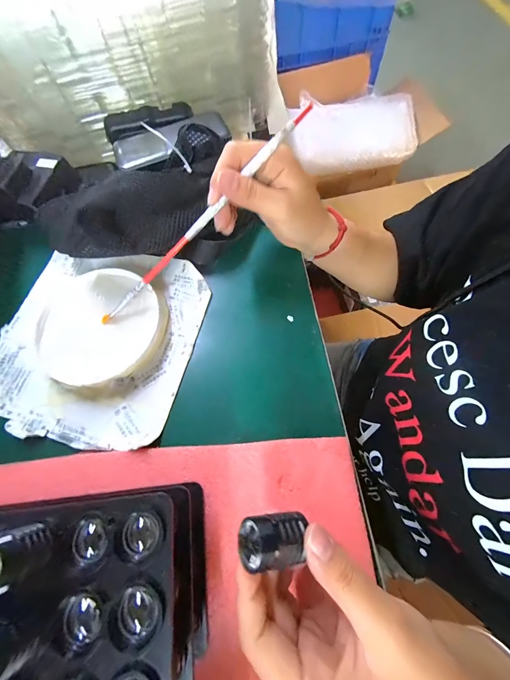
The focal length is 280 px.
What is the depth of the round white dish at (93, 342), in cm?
27.0
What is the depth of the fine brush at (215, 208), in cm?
23.5
